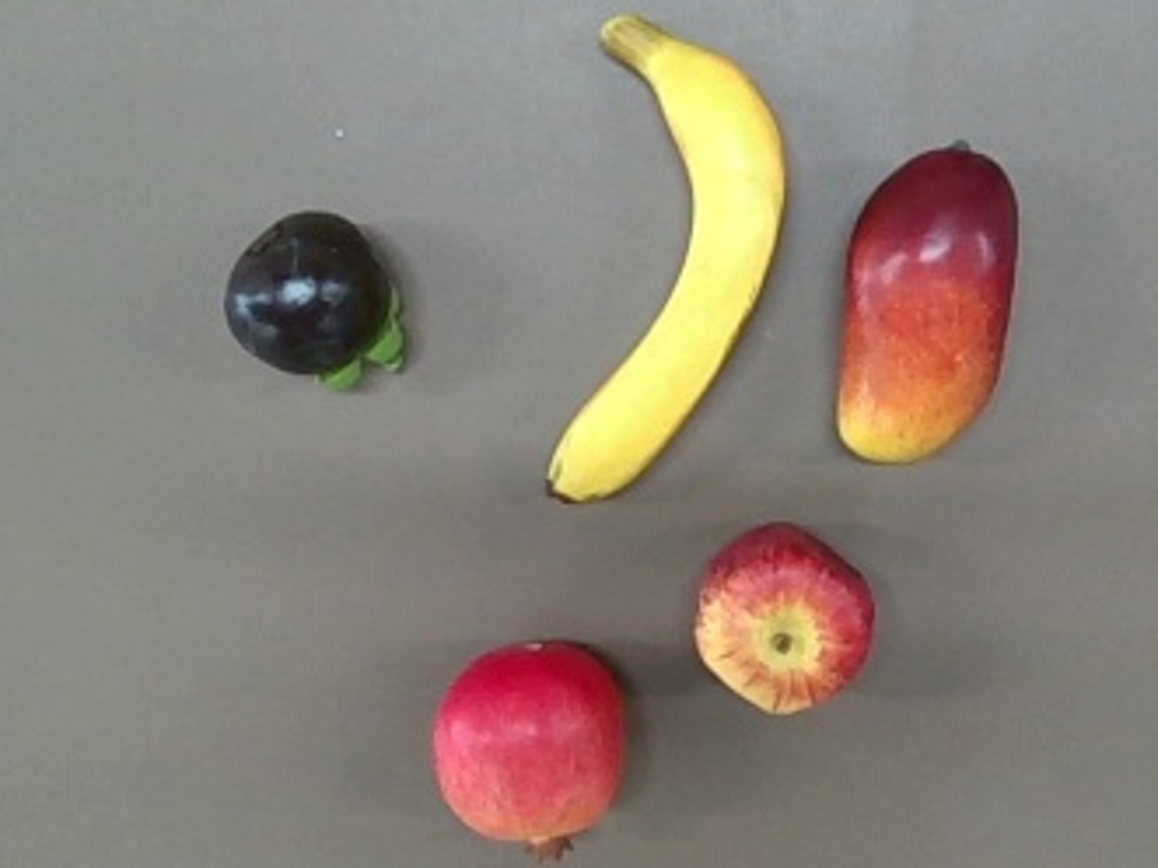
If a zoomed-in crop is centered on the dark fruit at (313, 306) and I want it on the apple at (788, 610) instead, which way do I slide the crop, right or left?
right
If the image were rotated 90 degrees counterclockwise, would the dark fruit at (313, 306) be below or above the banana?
below
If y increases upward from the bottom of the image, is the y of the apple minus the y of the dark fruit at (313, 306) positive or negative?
negative
